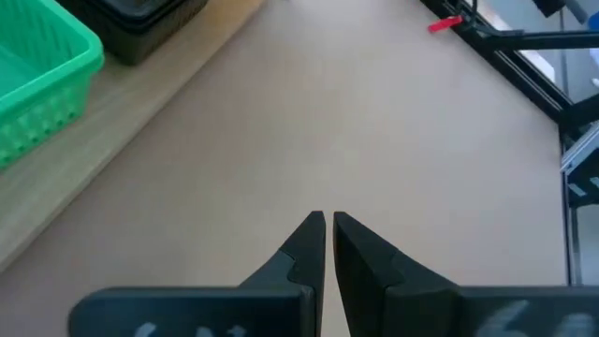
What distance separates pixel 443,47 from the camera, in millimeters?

514 millimetres

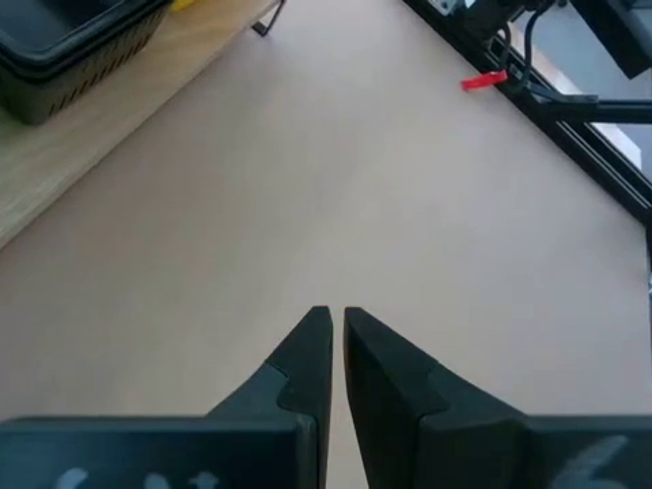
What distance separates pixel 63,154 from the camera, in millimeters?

217 millimetres

